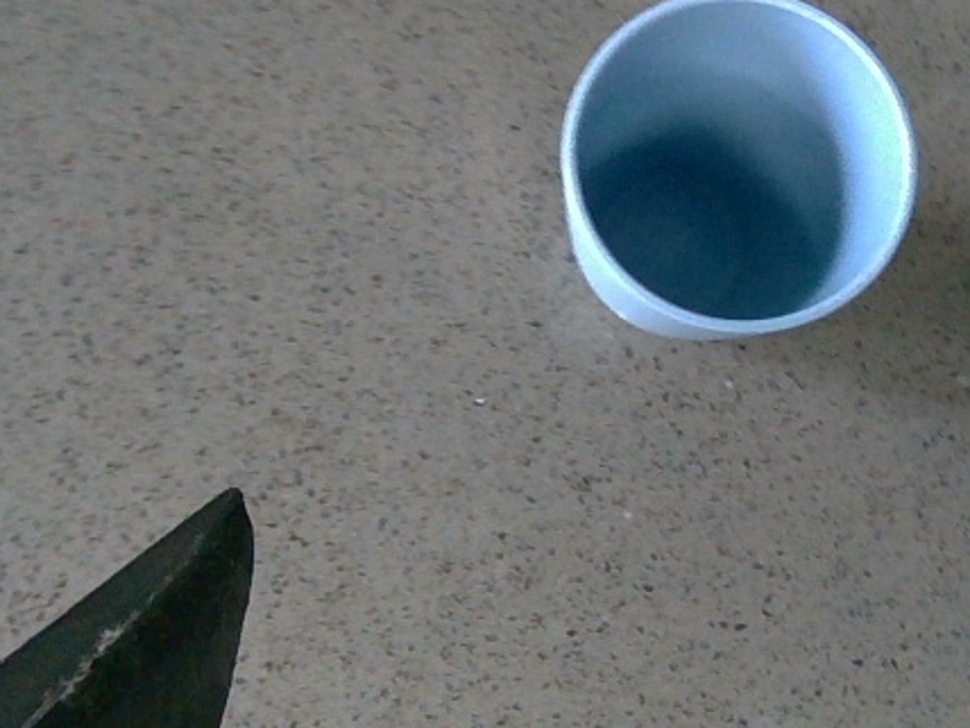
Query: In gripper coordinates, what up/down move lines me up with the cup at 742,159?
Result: Down 23 millimetres.
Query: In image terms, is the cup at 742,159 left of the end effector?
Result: No.
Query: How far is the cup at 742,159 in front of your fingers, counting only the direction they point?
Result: 187 millimetres.
